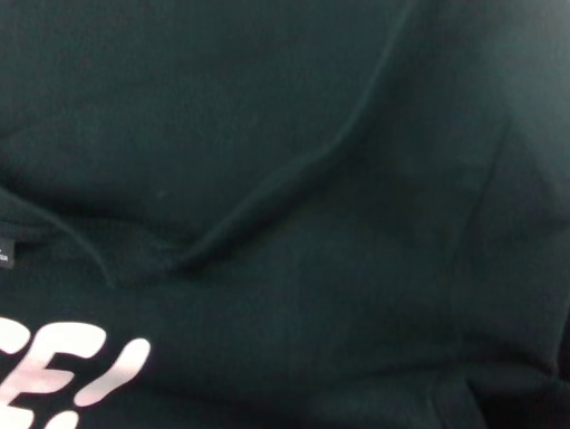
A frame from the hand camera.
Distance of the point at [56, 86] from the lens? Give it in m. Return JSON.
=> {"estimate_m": 0.325}
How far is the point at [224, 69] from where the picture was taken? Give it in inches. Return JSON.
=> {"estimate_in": 12.2}
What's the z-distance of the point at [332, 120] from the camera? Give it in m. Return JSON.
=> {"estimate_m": 0.298}
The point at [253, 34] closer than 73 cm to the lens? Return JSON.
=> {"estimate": true}
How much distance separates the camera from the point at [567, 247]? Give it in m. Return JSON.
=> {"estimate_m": 0.272}
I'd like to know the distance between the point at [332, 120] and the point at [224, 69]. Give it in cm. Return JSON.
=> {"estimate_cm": 5.6}
